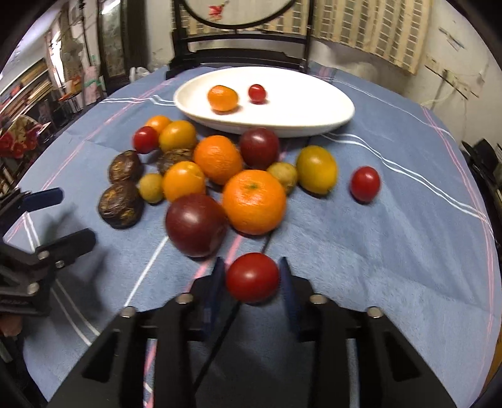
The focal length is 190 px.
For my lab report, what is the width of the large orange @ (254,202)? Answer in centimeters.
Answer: 4.3 centimeters.
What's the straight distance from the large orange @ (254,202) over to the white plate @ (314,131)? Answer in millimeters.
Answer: 116 millimeters.
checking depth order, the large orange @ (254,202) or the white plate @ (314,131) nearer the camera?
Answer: The large orange.
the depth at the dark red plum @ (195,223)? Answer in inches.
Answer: 4.2 inches.
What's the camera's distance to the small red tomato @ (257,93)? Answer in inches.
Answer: 9.3 inches.
